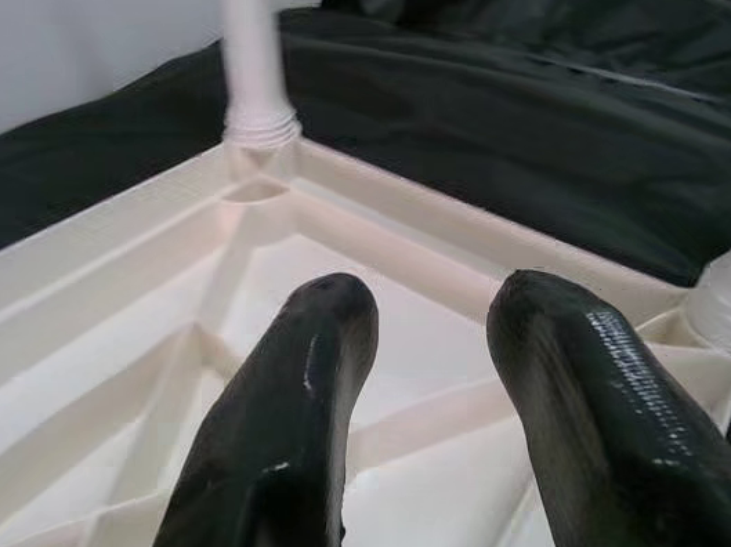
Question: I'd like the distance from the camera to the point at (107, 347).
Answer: I'd say 27.1 cm.

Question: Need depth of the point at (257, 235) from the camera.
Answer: Estimated at 33.6 cm.

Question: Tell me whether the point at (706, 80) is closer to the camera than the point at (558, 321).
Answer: No.

